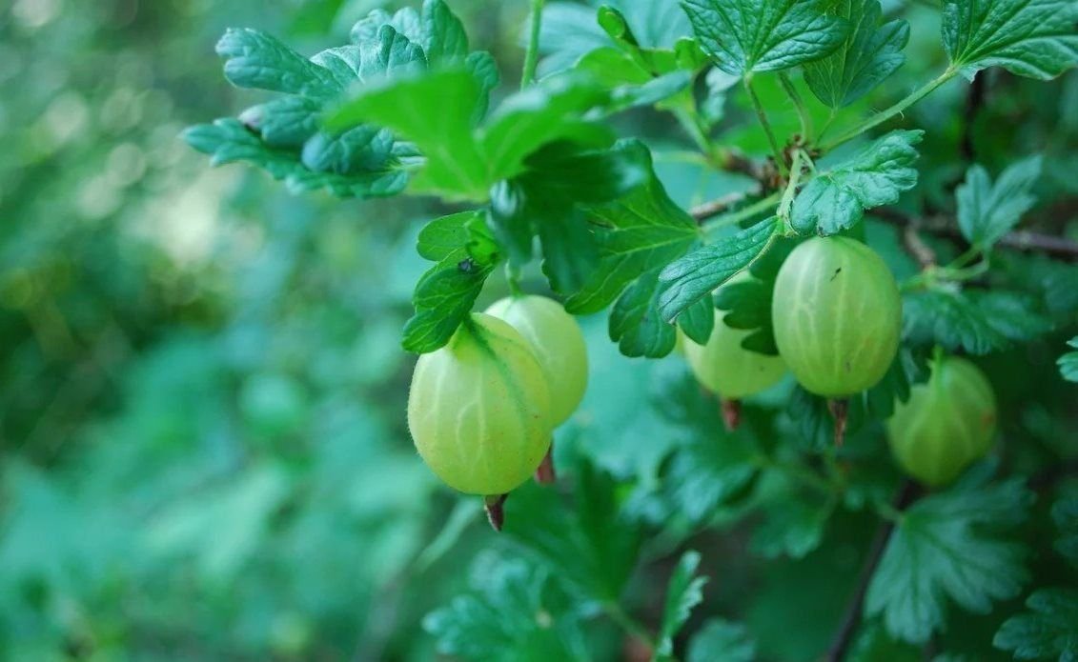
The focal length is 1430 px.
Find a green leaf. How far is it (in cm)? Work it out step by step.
Position in the image: (458, 133)
Opposite edges: (327, 125), (607, 131)
Span in pixels = sqrt((607 - 327)**2 + (131 - 125)**2) = 280 px
Real span ~ 2.7 cm
Depth = focal length * real span / span in pixels = 1430 * 2.7 / 280 = 13.8 cm
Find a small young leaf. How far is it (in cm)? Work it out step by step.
Position in the image: (951, 556)
Opposite edges: (884, 621), (1022, 486)
Span in pixels = sqrt((1022 - 884)**2 + (621 - 486)**2) = 193 px
Real span ~ 2.7 cm
Depth = focal length * real span / span in pixels = 1430 * 2.7 / 193 = 20.0 cm
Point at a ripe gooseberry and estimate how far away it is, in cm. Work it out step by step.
Position in the image: (480, 408)
Opposite edges: (478, 313), (480, 494)
Span in pixels = sqrt((480 - 478)**2 + (494 - 313)**2) = 181 px
Real span ~ 2.0 cm
Depth = focal length * real span / span in pixels = 1430 * 2.0 / 181 = 15.8 cm
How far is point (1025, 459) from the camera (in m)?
0.254
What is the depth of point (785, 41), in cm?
16.0
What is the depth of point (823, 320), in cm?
16.1
